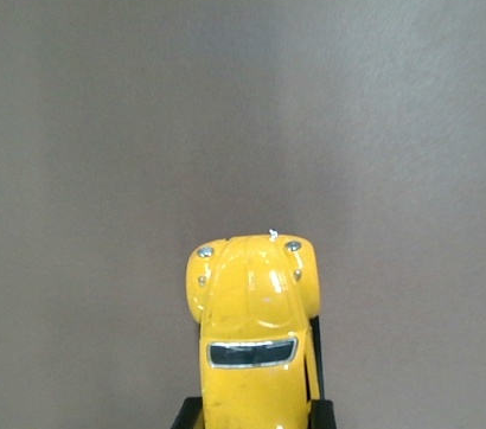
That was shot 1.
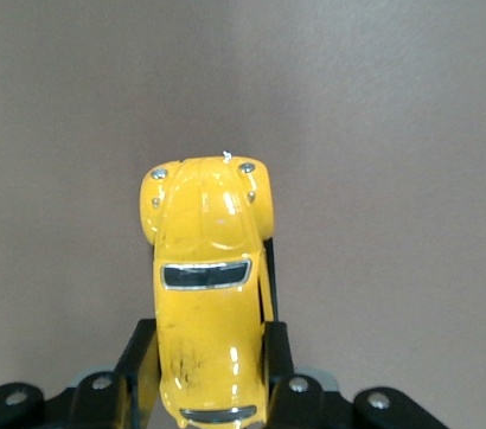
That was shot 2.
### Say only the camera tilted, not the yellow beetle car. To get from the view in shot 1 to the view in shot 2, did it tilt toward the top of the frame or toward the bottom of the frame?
toward the bottom of the frame

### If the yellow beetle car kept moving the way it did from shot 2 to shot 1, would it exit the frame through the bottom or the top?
the bottom

